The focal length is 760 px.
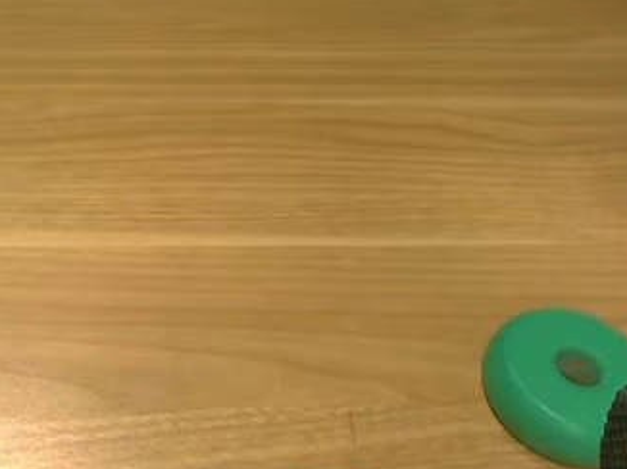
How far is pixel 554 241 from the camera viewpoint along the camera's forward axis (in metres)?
0.344

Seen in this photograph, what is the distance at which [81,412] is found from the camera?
0.247 meters

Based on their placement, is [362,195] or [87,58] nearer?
[362,195]

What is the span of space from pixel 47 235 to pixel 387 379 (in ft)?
0.483

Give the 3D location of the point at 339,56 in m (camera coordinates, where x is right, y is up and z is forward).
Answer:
(0.015, 0.105, 0.440)

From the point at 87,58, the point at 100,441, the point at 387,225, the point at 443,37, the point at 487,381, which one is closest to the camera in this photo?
the point at 100,441

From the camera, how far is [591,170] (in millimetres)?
388

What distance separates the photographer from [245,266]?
0.307 meters

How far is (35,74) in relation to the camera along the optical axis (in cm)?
38.7

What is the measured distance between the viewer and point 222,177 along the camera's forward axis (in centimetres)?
34.5

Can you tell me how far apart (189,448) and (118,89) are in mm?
213

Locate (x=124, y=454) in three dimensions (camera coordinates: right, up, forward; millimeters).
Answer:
(-60, -69, 239)

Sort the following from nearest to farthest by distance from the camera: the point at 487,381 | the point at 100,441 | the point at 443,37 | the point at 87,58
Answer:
the point at 100,441 → the point at 487,381 → the point at 87,58 → the point at 443,37

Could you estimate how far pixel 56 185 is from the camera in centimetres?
32.6

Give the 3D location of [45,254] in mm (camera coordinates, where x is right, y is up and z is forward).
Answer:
(-108, -8, 295)

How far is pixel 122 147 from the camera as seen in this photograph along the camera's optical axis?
0.351 meters

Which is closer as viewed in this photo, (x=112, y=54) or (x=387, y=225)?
(x=387, y=225)

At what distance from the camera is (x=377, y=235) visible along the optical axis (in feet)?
1.088

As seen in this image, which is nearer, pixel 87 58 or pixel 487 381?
pixel 487 381

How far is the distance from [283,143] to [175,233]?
0.084 meters

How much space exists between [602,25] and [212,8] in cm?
26.0

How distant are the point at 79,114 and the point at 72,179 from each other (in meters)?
0.053

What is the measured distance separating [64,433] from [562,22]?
1.373ft
